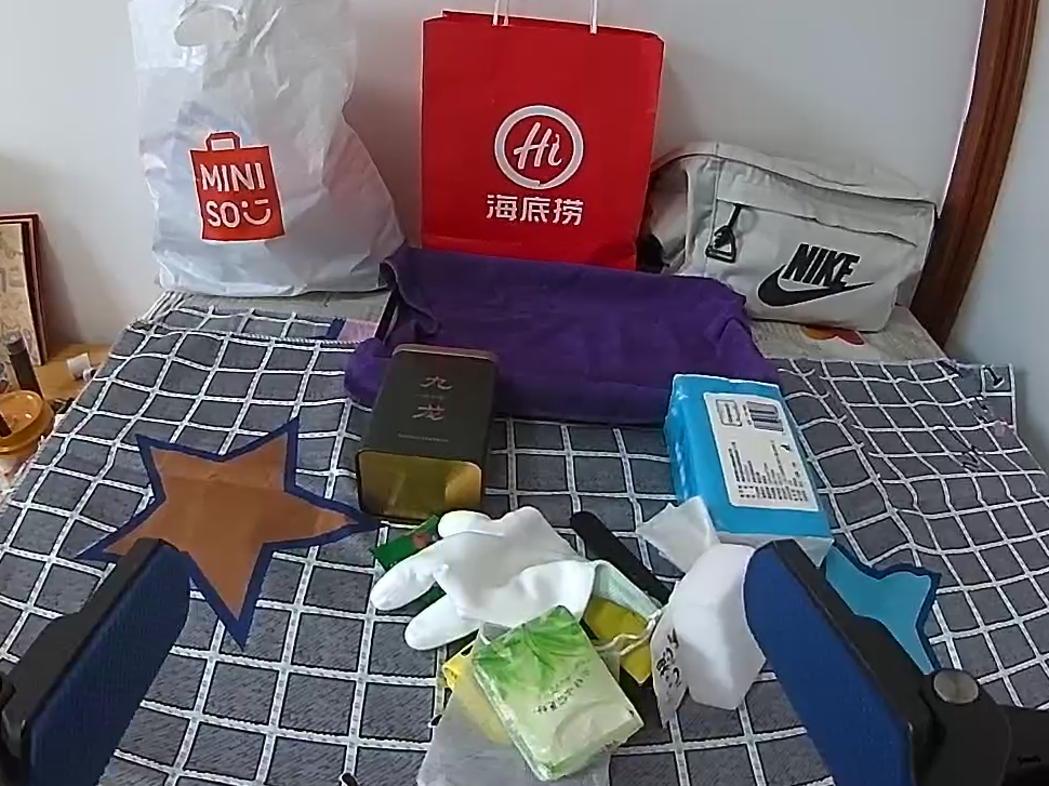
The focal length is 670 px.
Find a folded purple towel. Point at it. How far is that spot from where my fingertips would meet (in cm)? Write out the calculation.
Where the fingertips would meet: pixel (467, 529), depth ≈ 13.1 cm
Folded purple towel: pixel (567, 330), depth ≈ 62.8 cm
Forward = object depth - fingertip depth = 62.8 - 13.1 = 49.7 cm
Right of the fingertips ≈ 9.3 cm
Down from the fingertips ≈ -5.9 cm
Total distance = √(forward² + right² + down²) = √(49.7² + 9.3² + (-5.9)²) = 50.9 cm
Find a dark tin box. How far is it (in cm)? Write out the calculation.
Pixel: (426, 433)
Edges: (363, 429), (488, 443)
Apparent span = √((488 - 363)² + (443 - 429)²) = 126 px
Physical span ≈ 7.8 cm
Depth = focal length · physical span / apparent span = 670 · 7.8 / 126 = 41.5 cm
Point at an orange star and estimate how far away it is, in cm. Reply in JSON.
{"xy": [231, 524], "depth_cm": 40.9}
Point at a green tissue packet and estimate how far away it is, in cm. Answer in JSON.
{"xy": [556, 692], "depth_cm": 27.7}
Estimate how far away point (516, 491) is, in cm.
45.9
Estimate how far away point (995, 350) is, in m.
0.682
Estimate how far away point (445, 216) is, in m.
0.667
